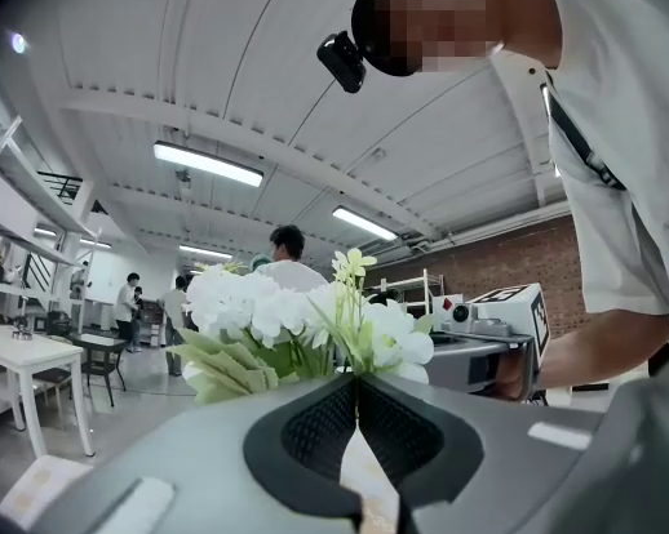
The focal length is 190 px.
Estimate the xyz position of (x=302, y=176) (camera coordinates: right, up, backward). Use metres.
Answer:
(-0.460, 1.278, -2.628)

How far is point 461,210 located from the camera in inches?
122.00

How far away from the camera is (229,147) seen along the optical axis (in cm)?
204.8

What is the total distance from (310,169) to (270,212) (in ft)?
5.241

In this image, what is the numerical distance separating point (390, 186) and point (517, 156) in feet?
5.999

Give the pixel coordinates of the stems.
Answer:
[348,347]

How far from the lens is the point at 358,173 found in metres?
2.528

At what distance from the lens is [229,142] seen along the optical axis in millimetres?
1722

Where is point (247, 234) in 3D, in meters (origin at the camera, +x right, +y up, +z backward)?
(-1.965, 0.747, -4.261)

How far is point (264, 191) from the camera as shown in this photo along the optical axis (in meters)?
2.950

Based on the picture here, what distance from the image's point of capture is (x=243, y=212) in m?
3.528

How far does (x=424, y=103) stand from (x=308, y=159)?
1.392 meters

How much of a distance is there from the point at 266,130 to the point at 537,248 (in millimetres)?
4178

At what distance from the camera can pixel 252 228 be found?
4.034 meters

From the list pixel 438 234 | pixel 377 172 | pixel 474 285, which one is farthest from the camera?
pixel 438 234

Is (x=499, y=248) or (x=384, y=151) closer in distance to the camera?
(x=384, y=151)

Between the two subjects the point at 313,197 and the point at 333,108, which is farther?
the point at 313,197

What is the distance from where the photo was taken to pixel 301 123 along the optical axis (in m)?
1.791
